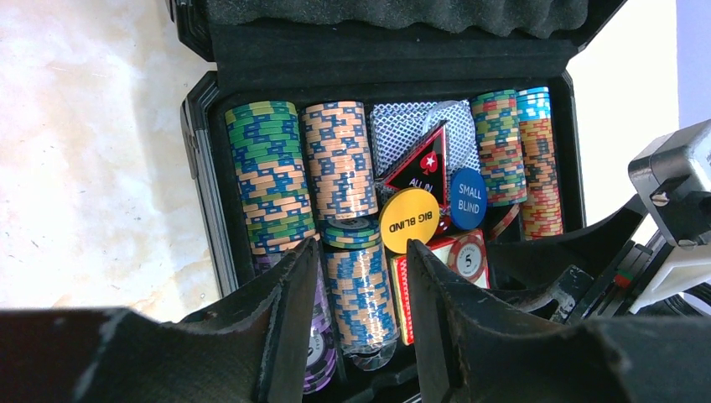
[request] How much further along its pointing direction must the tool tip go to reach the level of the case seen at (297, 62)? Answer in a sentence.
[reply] Measured along the approach axis, the fingertips are short of the case seen at (297, 62) by 0.088 m.
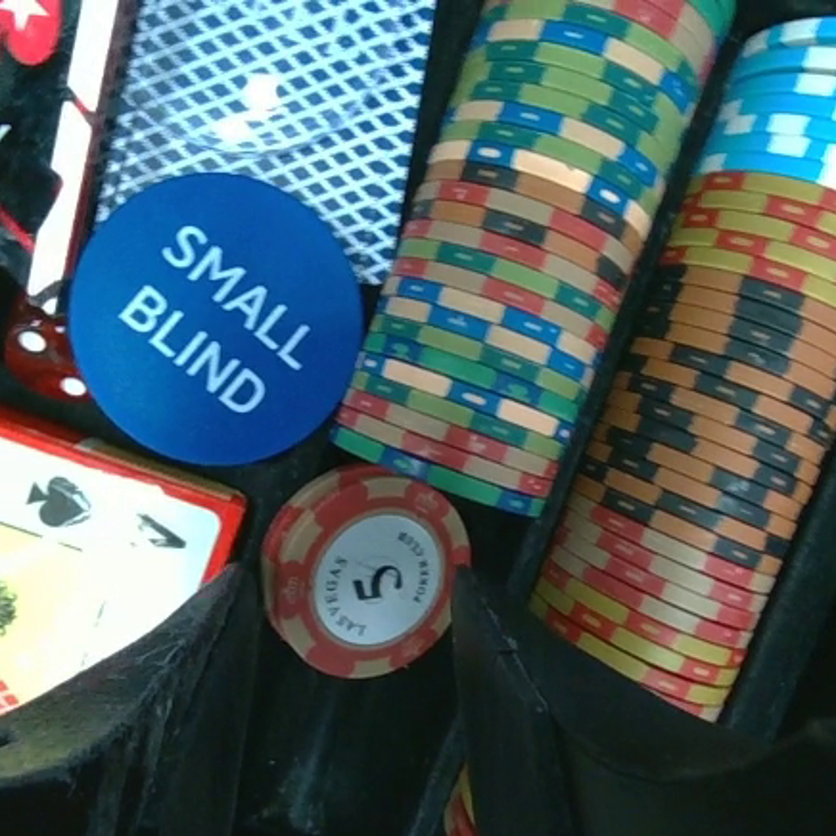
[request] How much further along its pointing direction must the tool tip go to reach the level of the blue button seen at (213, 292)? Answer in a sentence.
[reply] Measured along the approach axis, the fingertips are short of the blue button seen at (213, 292) by 0.030 m.
